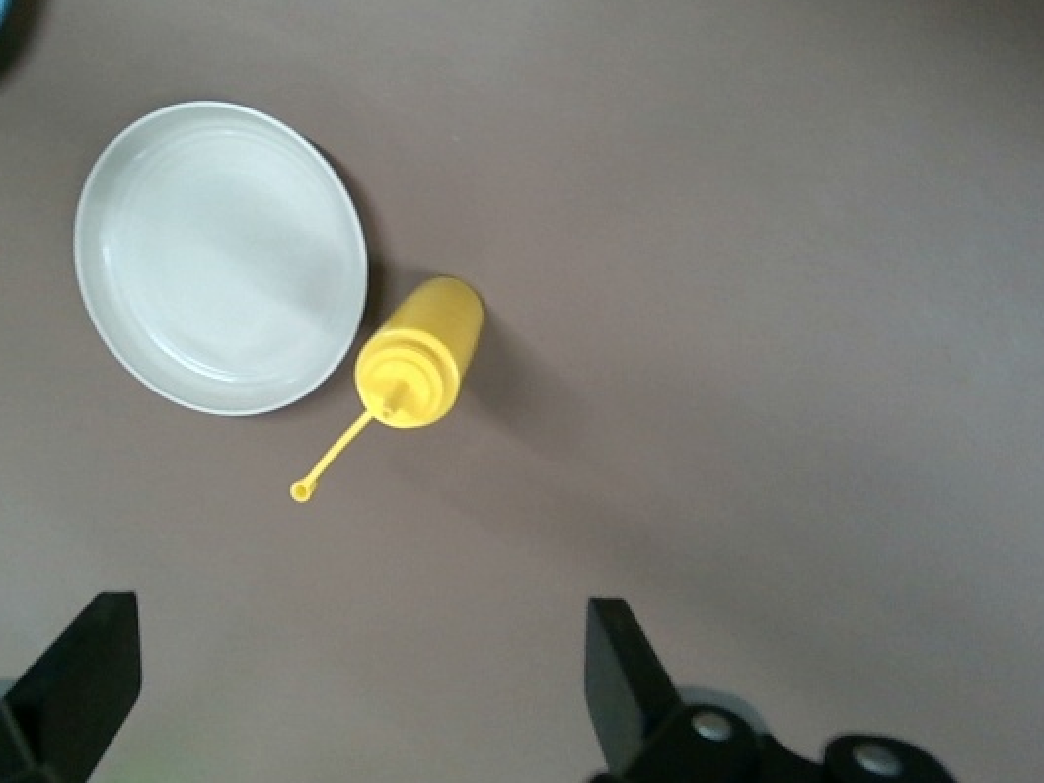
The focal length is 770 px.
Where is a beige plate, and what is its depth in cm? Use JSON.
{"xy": [220, 255], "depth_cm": 49.7}
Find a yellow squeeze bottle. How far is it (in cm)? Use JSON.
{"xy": [419, 355], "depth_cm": 33.4}
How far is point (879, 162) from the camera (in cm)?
40.7
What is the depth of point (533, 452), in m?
0.487
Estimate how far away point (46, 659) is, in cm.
12.2
